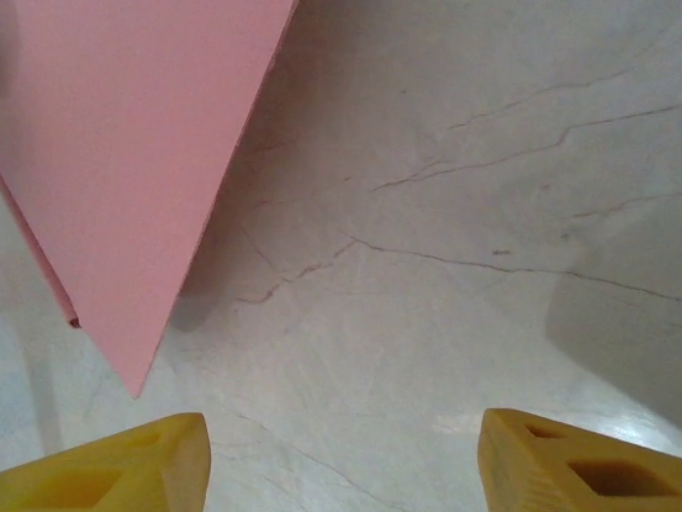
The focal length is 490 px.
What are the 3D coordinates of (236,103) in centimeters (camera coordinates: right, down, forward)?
(-2.4, -3.4, 10.9)

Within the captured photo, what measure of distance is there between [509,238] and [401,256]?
1.18 inches

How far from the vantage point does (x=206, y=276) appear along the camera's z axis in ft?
0.633

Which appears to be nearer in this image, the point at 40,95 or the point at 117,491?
the point at 117,491

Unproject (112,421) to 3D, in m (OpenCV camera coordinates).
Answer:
(-0.141, 0.102, 0.296)

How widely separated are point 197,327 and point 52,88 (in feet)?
0.345

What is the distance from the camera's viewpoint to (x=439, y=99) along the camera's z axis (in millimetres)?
113

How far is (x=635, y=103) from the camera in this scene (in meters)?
0.088

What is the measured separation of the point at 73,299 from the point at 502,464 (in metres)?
0.175

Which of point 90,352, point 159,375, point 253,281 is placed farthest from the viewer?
point 90,352

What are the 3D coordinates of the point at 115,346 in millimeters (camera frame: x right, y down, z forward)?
(-83, 33, 177)

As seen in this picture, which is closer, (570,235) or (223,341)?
(570,235)

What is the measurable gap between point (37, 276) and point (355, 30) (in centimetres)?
31.4

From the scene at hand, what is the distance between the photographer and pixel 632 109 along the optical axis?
89mm

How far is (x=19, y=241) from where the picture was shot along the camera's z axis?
0.349m

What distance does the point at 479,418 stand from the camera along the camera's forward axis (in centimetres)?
12.4

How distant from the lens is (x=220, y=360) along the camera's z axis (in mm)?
199

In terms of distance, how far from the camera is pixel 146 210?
14.4cm

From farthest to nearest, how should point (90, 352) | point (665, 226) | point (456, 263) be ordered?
point (90, 352), point (456, 263), point (665, 226)

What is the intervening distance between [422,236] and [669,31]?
0.209ft

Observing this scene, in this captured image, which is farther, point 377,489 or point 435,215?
point 377,489

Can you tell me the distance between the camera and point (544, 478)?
6.6cm
